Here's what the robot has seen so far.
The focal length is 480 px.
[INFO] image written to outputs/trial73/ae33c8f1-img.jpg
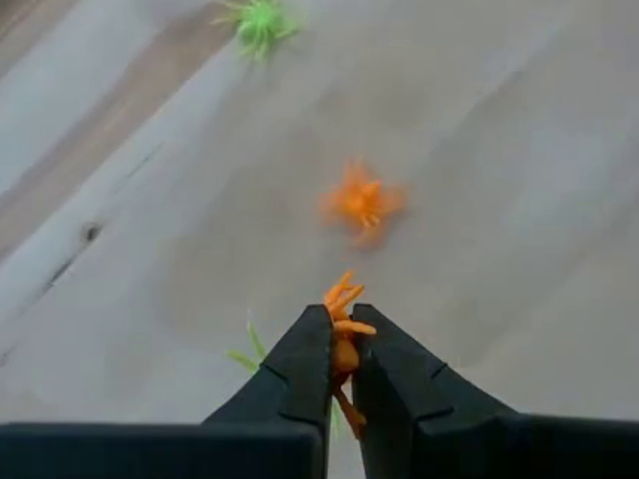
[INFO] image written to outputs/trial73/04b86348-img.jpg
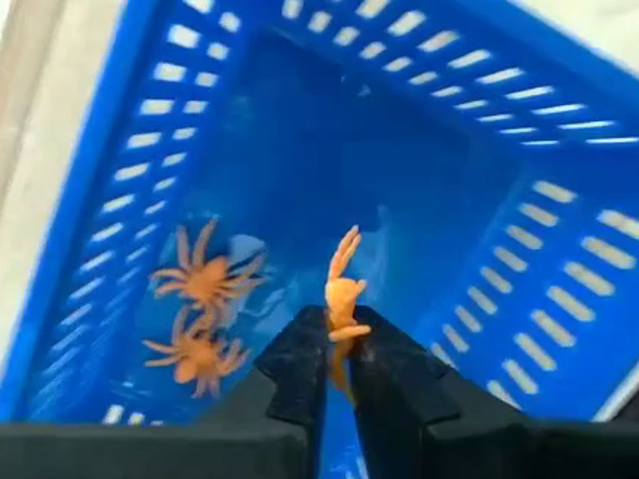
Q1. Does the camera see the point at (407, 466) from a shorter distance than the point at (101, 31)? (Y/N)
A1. Y.

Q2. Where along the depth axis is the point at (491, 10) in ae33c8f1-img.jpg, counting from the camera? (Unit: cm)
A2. Around 18.5 centimeters.

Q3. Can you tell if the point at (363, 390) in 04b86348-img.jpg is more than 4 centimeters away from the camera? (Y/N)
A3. Y.

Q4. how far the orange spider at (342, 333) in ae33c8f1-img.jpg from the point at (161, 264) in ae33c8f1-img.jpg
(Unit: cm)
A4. Around 11.7 centimeters.

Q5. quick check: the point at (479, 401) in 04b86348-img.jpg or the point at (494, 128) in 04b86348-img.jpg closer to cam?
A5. The point at (479, 401) in 04b86348-img.jpg, it seems.

